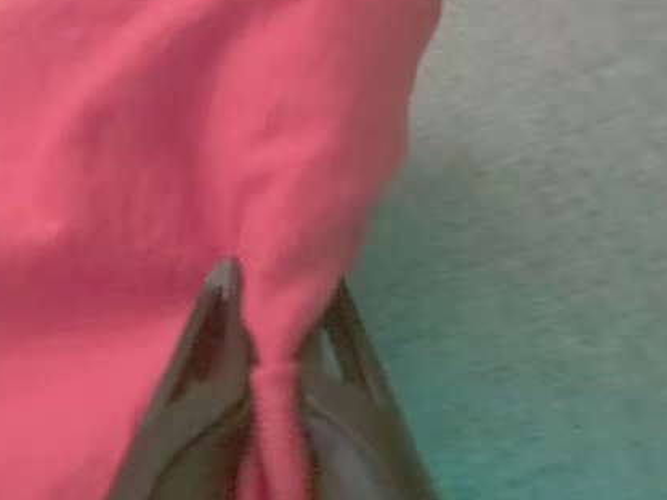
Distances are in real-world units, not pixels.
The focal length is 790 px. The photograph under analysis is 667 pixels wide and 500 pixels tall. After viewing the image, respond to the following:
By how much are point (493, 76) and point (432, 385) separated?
7.2cm

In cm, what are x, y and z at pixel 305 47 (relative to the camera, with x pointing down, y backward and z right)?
(-2.4, -9.3, -0.3)

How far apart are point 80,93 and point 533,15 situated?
11.5cm

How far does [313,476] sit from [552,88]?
11.7 centimetres

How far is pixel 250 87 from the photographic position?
9.6cm

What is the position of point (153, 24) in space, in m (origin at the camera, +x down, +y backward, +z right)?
(-0.030, -0.101, -0.024)

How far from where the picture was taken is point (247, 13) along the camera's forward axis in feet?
0.321

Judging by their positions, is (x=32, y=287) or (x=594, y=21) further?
(x=594, y=21)

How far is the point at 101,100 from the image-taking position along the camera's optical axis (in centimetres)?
10.1

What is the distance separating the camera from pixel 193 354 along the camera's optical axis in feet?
0.271

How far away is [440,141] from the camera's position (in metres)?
0.161

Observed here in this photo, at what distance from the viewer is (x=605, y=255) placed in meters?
0.142

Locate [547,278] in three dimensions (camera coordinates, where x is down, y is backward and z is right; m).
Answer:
(0.005, -0.141, 0.037)

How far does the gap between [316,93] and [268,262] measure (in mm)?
21

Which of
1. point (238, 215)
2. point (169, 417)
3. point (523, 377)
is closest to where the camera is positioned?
point (169, 417)

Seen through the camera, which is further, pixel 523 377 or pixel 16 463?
pixel 523 377

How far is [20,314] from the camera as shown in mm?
101

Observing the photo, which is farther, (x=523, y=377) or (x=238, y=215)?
(x=523, y=377)

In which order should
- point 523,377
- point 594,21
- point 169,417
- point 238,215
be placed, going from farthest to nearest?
1. point 594,21
2. point 523,377
3. point 238,215
4. point 169,417

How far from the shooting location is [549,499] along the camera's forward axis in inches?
4.75

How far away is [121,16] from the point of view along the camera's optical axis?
0.106 meters
